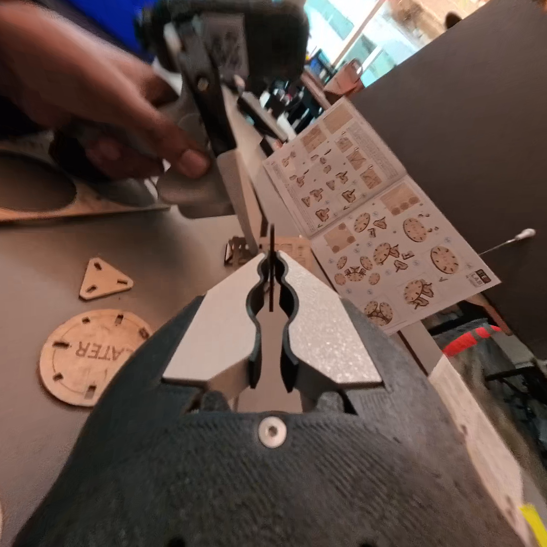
Question: Depth to the surface at 40,193, please. (Unit: m) Format: JSON
Answer: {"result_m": 0.152}

Question: Depth to the surface at 526,497, please. (Unit: m) Format: JSON
Answer: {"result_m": 0.379}

Question: Depth to the surface at 63,266, please. (Unit: m) Format: JSON
Answer: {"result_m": 0.141}

Question: Depth to the surface at 90,360, please. (Unit: m) Format: JSON
Answer: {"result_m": 0.124}

Question: Depth to the surface at 303,255, please. (Unit: m) Format: JSON
Answer: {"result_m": 0.157}

Question: Depth to the surface at 117,267, please. (Unit: m) Format: JSON
Answer: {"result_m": 0.161}

Question: What's the distance to the surface at 46,202 from the camera position? (Unit: m) Format: JSON
Answer: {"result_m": 0.152}

Question: Calculate the distance from the surface at 46,202 to the surface at 90,360. (Unit: m) Format: JSON
Answer: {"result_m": 0.111}

